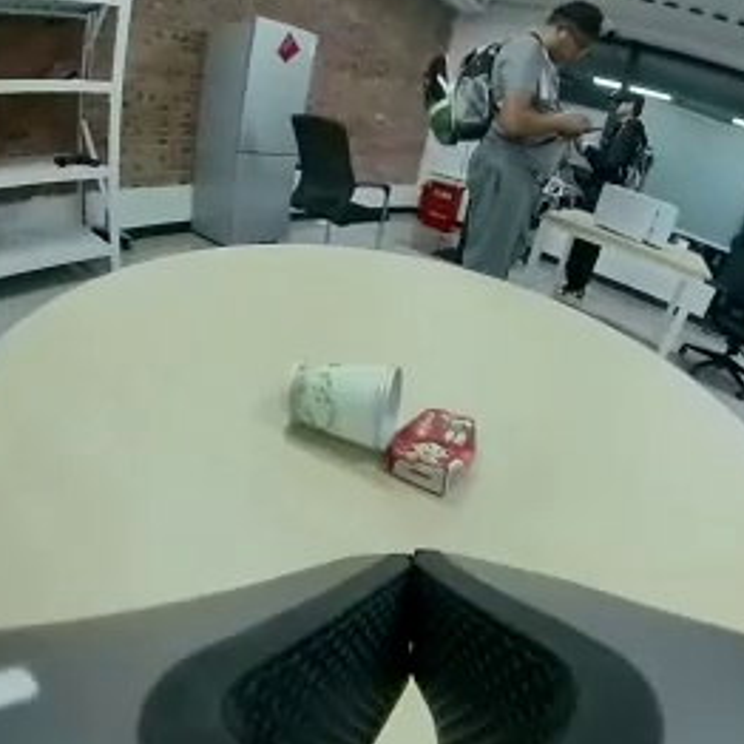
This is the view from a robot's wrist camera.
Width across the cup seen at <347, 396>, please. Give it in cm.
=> Roughly 6.4 cm.
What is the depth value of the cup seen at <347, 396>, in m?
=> Somewhere near 0.346 m.
